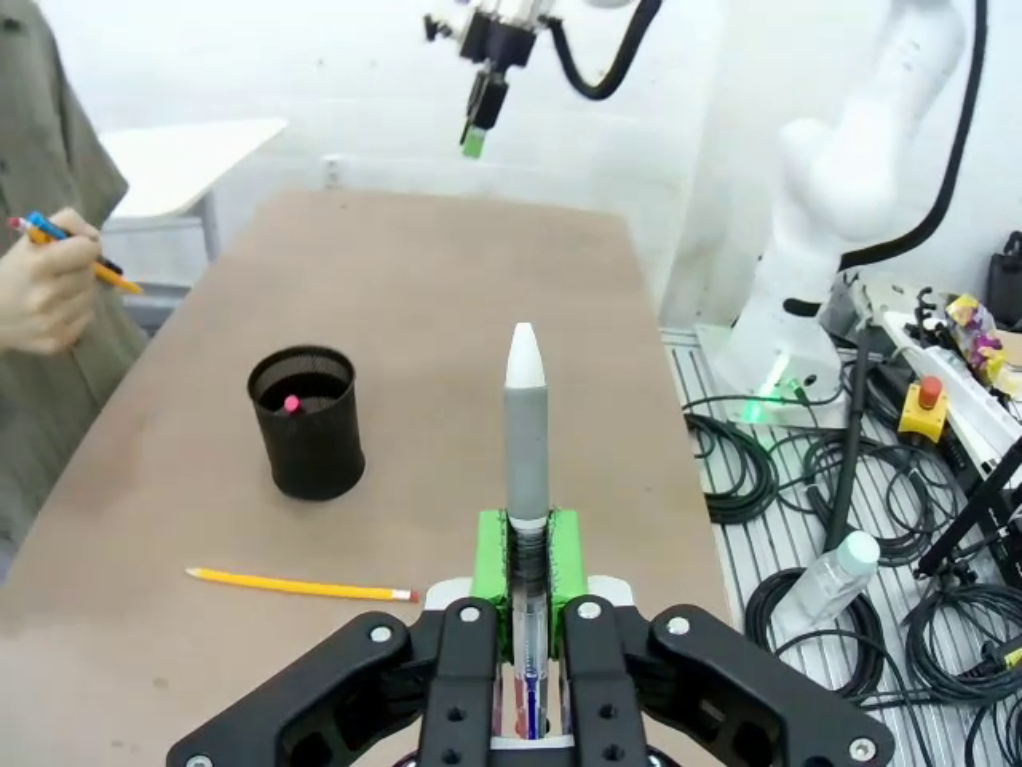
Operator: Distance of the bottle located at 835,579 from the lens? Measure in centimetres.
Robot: approx. 46.1 centimetres
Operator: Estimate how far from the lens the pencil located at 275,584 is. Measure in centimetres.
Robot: approx. 38.3 centimetres
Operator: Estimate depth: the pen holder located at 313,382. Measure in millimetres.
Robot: approx. 455 millimetres
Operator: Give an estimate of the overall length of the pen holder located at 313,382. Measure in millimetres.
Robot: approx. 121 millimetres
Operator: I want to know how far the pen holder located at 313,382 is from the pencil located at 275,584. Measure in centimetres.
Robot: approx. 16.4 centimetres
